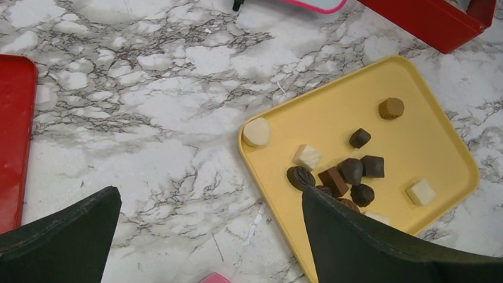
Seen from the camera, to align the gripper with the chocolate located at 331,178, should I move the chocolate located at 331,178 right or left?
left
Is the chocolate located at 331,178 neither right of the centre nor in the exact middle of the photo?
no
